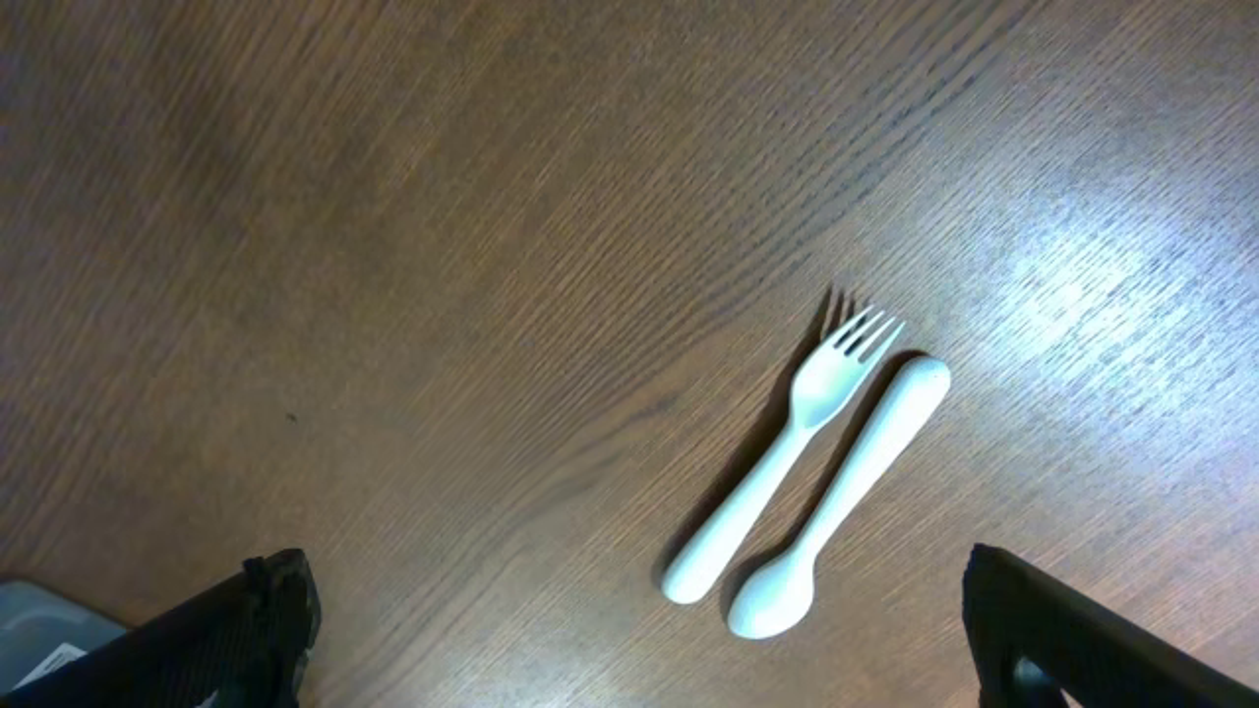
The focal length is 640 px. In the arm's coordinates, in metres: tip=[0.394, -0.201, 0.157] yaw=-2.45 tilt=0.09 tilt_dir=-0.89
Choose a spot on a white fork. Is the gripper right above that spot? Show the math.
White fork: at (833, 372)
Spot straight below the gripper: (626, 303)
Offset right in the picture ~ 0.083 m
Offset up in the picture ~ -0.027 m
Picture right, in the arm's axes = (cos(yaw), sin(yaw)) = (cos(-2.45), sin(-2.45)) = (-0.770, -0.638)
Picture up, in the arm's axes = (-sin(yaw), cos(yaw)) = (0.638, -0.770)
Move = offset right * picture right + offset up * picture up = 0.083 * (-0.770, -0.638) + (-0.027) * (0.638, -0.770) = (-0.081, -0.032) m
Goal = tip + move = (0.394, -0.201) + (-0.081, -0.032) = (0.313, -0.233) m
Length of the move = sqrt((-0.081)**2 + (-0.032)**2) = 0.087 m
Lined up (within 0.02 m)? 0.087 >= 0.02, so no
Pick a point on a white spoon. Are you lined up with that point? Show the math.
White spoon: at (776, 592)
Spot straight below the gripper: (626, 303)
Offset right in the picture ~ 0.070 m
Offset up in the picture ~ -0.136 m
Picture right, in the arm's axes = (cos(yaw), sin(yaw)) = (cos(-2.45), sin(-2.45)) = (-0.770, -0.638)
Picture up, in the arm's axes = (-sin(yaw), cos(yaw)) = (0.638, -0.770)
Move = offset right * picture right + offset up * picture up = 0.070 * (-0.770, -0.638) + (-0.136) * (0.638, -0.770) = (-0.141, 0.060) m
Goal = tip + move = (0.394, -0.201) + (-0.141, 0.060) = (0.253, -0.141) m
Length of the move = sqrt((-0.141)**2 + 0.060**2) = 0.153 m
Lined up (within 0.02 m)? 0.153 >= 0.02, so no
